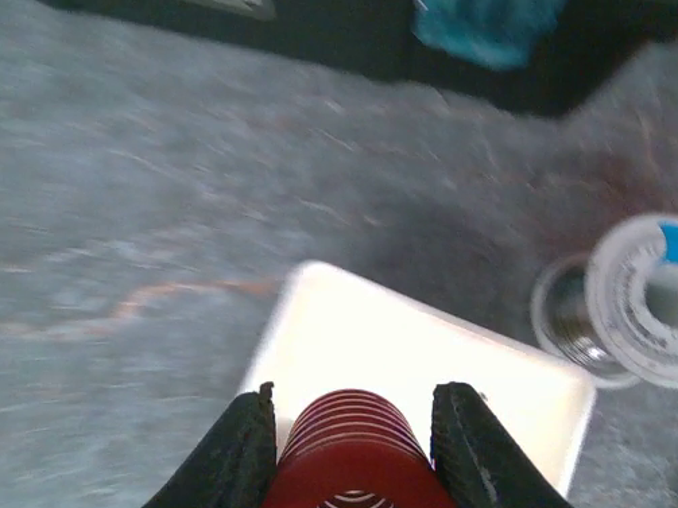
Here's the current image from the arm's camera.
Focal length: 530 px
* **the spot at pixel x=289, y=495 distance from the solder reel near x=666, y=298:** 0.169 metres
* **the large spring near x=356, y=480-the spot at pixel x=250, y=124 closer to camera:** The large spring near x=356, y=480
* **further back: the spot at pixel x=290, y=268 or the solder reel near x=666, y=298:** The spot at pixel x=290, y=268
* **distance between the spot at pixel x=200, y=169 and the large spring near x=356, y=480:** 0.210 metres
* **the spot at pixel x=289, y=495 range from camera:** 0.084 metres
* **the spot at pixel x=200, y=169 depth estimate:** 0.264 metres
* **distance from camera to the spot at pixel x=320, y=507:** 0.101 metres
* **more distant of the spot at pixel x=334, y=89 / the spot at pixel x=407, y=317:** The spot at pixel x=334, y=89
